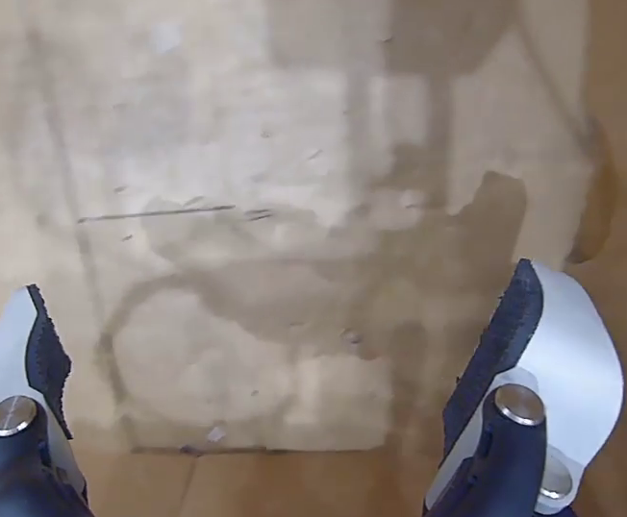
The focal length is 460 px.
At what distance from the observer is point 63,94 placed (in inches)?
6.11

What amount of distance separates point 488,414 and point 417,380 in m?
0.117

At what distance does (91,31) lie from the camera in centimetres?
14.9

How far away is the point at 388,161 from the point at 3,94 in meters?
0.140

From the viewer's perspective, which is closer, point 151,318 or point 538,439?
point 538,439

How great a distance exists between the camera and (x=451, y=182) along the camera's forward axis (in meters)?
0.164

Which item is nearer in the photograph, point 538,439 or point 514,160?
point 538,439

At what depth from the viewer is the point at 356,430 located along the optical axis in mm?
204

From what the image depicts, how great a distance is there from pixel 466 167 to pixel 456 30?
0.146 feet

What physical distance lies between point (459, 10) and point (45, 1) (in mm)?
136

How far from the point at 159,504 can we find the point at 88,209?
0.422ft

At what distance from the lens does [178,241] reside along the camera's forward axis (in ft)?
0.570

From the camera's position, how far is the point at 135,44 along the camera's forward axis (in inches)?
5.91

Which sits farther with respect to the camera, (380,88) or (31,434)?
(380,88)

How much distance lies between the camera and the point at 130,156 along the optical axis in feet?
0.533

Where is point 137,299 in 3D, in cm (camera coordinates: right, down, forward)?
(-7.4, 1.7, 18.3)

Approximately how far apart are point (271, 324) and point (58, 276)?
8.9 cm

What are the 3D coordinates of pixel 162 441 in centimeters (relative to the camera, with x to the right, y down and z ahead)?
(-7.3, 8.6, 21.1)

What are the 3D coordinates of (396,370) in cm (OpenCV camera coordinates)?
(3.1, 4.6, 19.2)

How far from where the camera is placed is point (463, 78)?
152 millimetres

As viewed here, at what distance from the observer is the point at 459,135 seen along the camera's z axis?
158mm
